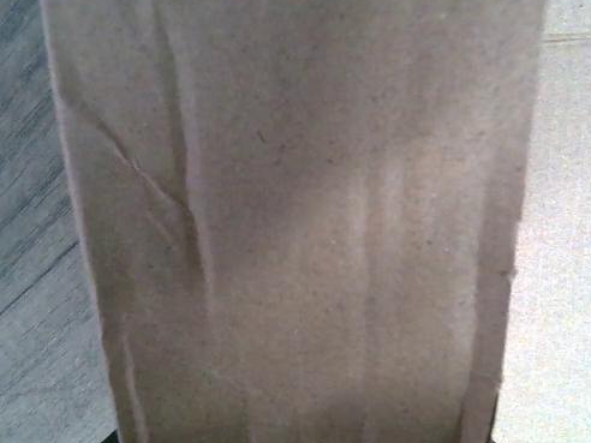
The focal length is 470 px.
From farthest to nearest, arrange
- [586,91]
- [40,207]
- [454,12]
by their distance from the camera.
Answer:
[40,207] → [586,91] → [454,12]

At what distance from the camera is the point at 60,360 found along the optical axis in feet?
0.531

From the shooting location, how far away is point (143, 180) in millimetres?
54

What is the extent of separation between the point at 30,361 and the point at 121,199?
0.465 feet

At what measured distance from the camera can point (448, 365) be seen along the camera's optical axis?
5.7 cm

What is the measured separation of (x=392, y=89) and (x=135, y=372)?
45 millimetres

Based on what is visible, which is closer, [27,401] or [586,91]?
[586,91]

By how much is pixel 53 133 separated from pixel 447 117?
13.2cm

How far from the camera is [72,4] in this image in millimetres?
52

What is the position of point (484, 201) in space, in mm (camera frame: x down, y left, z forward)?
(-2, -22, 54)

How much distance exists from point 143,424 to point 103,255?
22 mm

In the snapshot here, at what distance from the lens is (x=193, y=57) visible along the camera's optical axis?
2.07 inches

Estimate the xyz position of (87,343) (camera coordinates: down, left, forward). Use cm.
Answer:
(4.2, 7.2, 16.0)

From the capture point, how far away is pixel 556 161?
0.439 feet

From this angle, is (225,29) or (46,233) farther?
(46,233)

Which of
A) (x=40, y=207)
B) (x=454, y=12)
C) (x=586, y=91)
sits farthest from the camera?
(x=40, y=207)

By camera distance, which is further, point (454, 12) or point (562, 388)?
point (562, 388)

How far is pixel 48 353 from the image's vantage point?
162mm

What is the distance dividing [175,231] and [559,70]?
0.121 m

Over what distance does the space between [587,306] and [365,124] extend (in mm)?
126

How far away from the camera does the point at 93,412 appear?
0.165 m

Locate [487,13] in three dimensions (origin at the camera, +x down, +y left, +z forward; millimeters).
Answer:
(-22, -20, 50)

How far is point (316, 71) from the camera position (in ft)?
0.170
